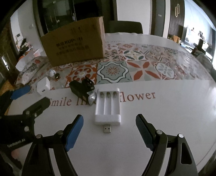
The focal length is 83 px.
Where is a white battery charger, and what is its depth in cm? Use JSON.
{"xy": [107, 106], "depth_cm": 15.9}
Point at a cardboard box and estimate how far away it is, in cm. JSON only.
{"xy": [75, 42], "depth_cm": 21.8}
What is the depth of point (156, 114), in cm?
14.4
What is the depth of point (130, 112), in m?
0.154
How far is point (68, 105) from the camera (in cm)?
17.2
